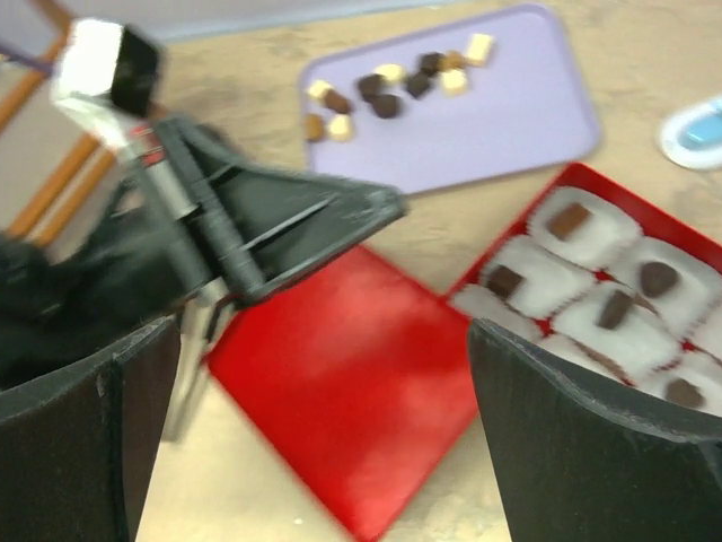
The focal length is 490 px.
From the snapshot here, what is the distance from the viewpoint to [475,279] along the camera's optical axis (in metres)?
0.472

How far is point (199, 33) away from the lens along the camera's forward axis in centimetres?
69.5

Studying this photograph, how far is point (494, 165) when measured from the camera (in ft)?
1.732

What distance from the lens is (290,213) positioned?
24.0cm

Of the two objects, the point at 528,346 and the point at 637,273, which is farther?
the point at 637,273

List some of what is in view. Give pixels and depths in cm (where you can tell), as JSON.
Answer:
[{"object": "purple tray", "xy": [507, 113], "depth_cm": 54.8}, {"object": "red lid", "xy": [349, 373]}]

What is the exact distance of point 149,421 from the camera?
11.9 centimetres

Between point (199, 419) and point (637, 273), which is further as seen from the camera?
point (199, 419)

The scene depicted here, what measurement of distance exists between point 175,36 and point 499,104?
478mm

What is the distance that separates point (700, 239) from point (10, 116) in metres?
0.654

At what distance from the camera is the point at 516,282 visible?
465mm

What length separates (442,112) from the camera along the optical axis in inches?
22.23

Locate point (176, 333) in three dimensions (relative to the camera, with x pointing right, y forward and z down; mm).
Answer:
(-55, 143, 19)

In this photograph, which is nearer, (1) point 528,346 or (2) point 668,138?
(1) point 528,346

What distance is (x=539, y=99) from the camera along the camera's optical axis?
0.547 meters

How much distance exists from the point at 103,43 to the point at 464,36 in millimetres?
467

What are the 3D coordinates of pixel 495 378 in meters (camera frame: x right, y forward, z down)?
(0.034, 0.128, 0.028)

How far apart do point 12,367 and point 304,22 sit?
1.927ft
